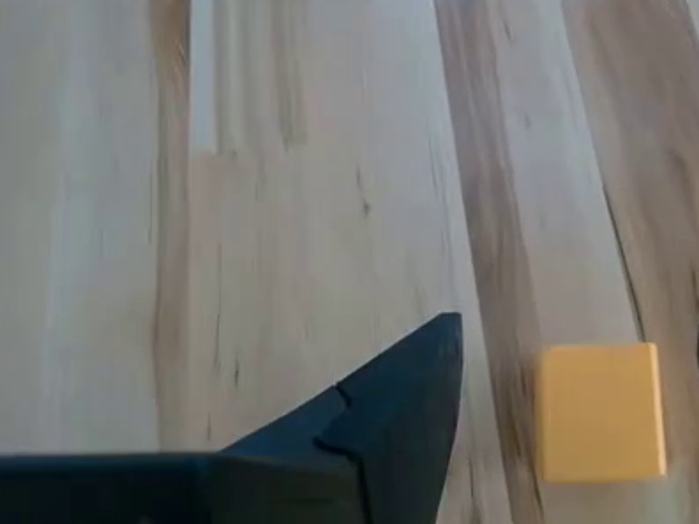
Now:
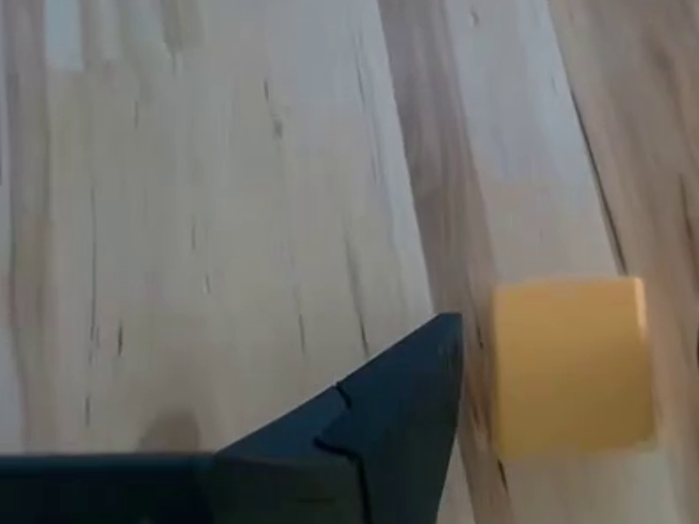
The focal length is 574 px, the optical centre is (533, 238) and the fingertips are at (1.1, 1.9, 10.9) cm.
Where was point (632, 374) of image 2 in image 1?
[647, 421]
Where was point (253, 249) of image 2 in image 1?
[343, 307]
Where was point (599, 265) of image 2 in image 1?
[624, 334]
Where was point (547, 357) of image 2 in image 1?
[581, 406]
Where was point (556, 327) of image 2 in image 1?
[589, 383]
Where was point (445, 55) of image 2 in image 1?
[502, 151]
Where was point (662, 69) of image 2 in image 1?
[678, 170]
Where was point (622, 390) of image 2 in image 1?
[638, 433]
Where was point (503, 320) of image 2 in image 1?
[547, 376]
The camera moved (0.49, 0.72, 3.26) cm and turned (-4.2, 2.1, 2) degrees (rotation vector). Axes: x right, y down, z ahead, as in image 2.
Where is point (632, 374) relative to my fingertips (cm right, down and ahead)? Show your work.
Match in image 1: (647, 421)
Lens distortion: small
With the camera's turn undone = (647, 421) rotated by (4.2, -2.1, -2) degrees = (629, 371)
Disparity in x = 629 - 632 = -3 px, too small to triangulate
Depth by eye ≈ 10.1 cm
Right of the camera = (x - centre x) × depth / focal length = (632 - 533) × 10.1 / 574 = 1.7 cm
Down from the camera = (y - centre y) × depth / focal length = (374 - 238) × 10.1 / 574 = 2.4 cm
Offset = (right, down, depth) - fingertips = (1.7, 2.4, 10.1) - (1.1, 1.9, 10.9) = (0.6, 0.5, -0.8) cm
Would the fingertips close on that exact spot? yes
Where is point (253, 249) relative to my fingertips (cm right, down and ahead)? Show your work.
Match in image 1: (343, 307)
Lens distortion: small
With the camera's turn undone = (343, 307) rotated by (4.2, -2.1, -2) degrees = (323, 272)
Disparity in x = 323 - 253 = 70 px
Pixels from centre = 323 - 533 = -210 px
Depth = (focal length × move right - pixels from centre × move ahead) / disparity = (574 × 0.49 - (-210) × 3.26) / 70 = (281.26 - (-684.6)) / 70 = 965.86 / 70 = 13.8 cm
Right of the camera = (x - centre x) × depth / focal length = (253 - 533) × 13.8 / 574 = -6.7 cm
Down from the camera = (y - centre y) × depth / focal length = (249 - 238) × 13.8 / 574 = 0.3 cm
Offset = (right, down, depth) - fingertips = (-6.7, 0.3, 13.8) - (1.1, 1.9, 10.9) = (-7.8, -1.6, 2.9) cm
Would the fingertips close on that exact spot? no
